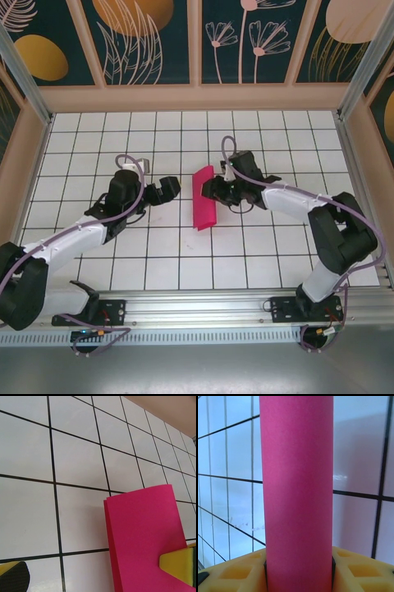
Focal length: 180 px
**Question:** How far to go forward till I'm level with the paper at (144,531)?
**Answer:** about 10.3 cm

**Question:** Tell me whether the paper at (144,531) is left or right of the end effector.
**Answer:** right

